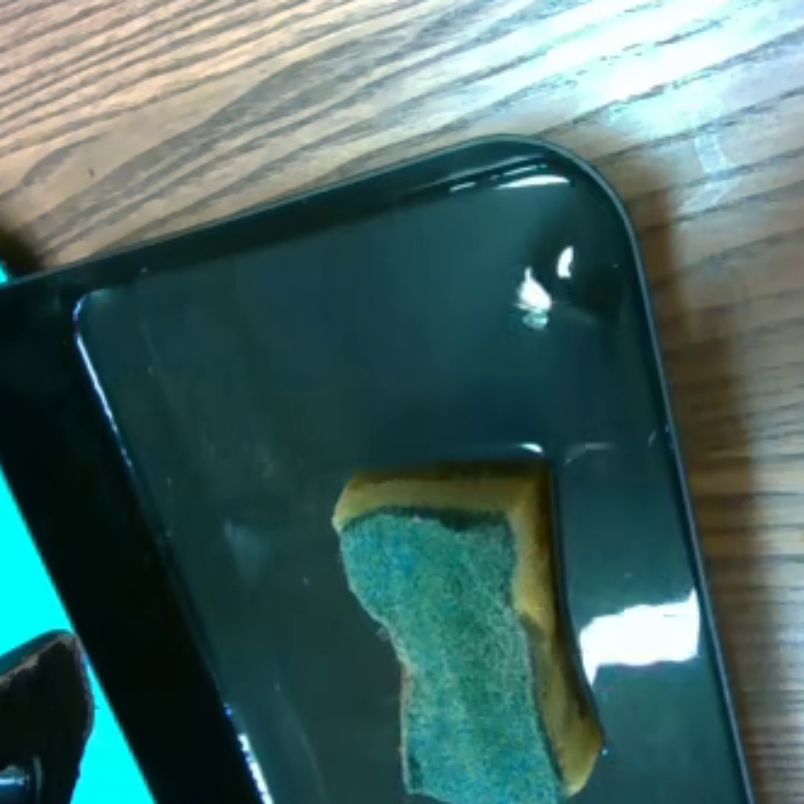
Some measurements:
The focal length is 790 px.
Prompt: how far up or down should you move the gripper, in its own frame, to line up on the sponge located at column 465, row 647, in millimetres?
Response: Down 73 mm

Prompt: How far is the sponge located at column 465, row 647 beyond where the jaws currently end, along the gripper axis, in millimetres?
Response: About 84 mm

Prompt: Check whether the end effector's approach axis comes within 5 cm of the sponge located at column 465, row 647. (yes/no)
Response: No

